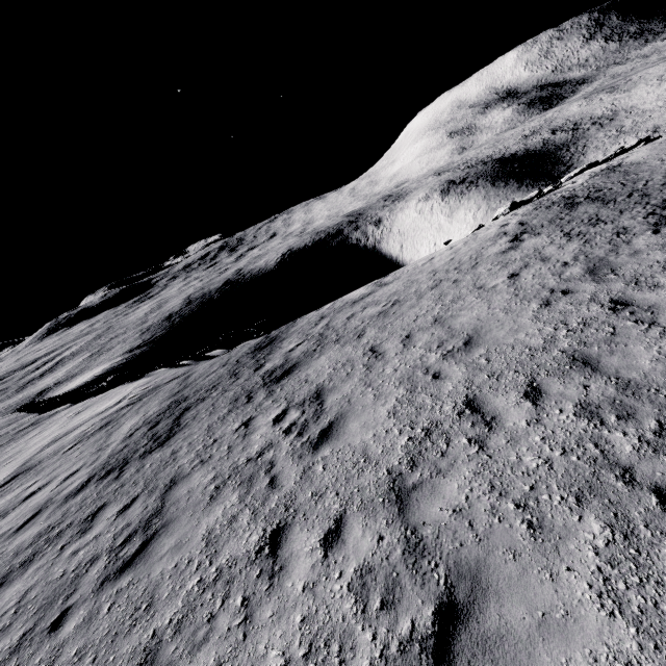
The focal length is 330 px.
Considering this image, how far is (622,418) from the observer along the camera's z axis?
4734 millimetres

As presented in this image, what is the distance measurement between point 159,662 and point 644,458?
6.77 metres

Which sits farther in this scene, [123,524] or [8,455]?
[8,455]

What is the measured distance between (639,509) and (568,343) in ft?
11.8

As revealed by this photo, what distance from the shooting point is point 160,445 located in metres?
10.1

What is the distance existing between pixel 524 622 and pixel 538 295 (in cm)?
756

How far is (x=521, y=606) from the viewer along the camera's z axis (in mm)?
3393

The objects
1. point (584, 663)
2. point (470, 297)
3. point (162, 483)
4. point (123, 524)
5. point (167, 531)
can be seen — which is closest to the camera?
point (584, 663)

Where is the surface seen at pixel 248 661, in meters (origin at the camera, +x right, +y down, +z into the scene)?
(-1.01, 3.92, 3.97)

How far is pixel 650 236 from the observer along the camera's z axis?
902 centimetres

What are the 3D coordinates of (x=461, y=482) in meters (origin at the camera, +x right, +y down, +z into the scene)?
(1.89, 2.20, 4.90)

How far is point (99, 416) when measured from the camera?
15.7 m

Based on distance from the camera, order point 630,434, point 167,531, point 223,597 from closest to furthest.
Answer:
point 630,434 < point 223,597 < point 167,531

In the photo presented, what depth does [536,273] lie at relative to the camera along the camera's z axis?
9.95 m

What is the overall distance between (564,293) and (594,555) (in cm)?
653

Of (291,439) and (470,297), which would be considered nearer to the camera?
(291,439)

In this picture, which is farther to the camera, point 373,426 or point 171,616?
point 373,426

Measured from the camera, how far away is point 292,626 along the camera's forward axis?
411 centimetres

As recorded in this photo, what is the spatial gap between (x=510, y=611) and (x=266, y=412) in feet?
22.6

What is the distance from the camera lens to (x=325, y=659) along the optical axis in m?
3.68

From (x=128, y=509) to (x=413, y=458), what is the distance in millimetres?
6838

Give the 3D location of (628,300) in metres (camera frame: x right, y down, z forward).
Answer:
(6.23, -0.69, 7.03)

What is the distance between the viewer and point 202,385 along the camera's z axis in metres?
13.5
